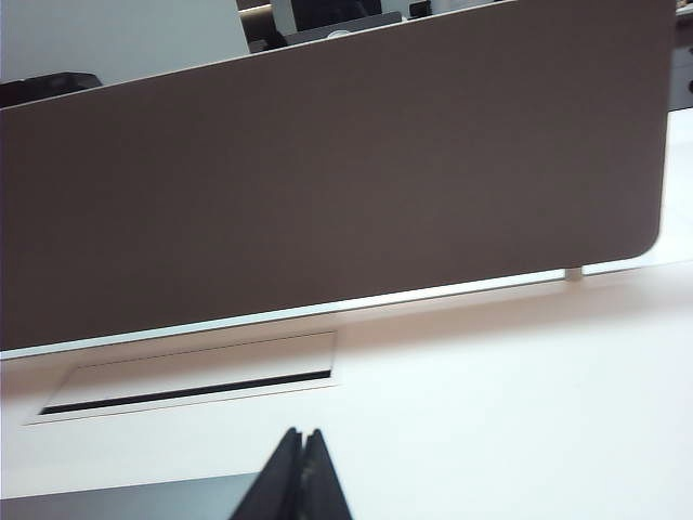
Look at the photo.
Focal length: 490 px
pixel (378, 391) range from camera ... 53.8 centimeters.
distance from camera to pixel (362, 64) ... 52.1 centimeters.
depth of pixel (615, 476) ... 39.8 centimeters.
